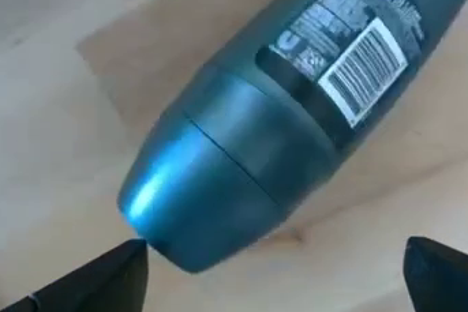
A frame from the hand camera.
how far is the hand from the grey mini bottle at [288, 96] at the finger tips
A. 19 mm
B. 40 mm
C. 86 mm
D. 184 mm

B

